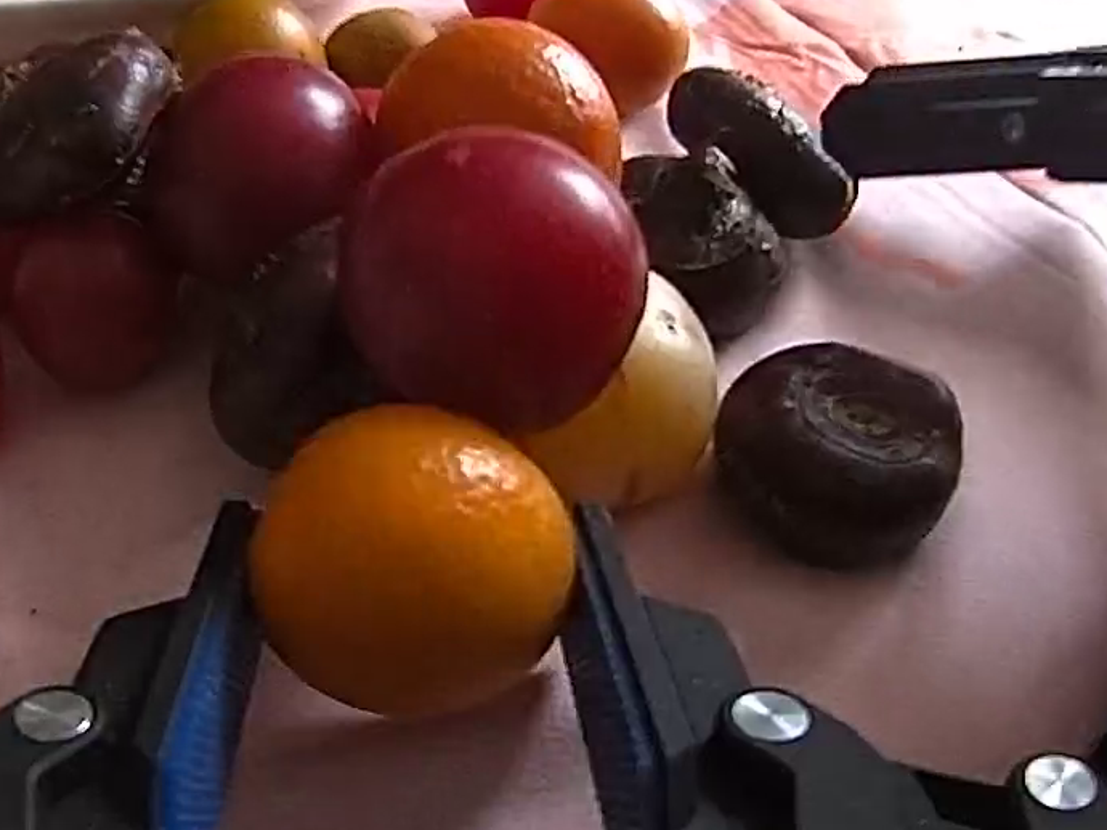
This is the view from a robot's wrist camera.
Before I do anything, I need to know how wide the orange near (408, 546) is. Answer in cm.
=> 3.4 centimetres
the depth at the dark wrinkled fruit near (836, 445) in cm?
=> 13.6 centimetres
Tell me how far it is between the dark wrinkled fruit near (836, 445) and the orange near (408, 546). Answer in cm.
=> 7.5 centimetres
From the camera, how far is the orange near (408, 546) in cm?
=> 9.8 centimetres
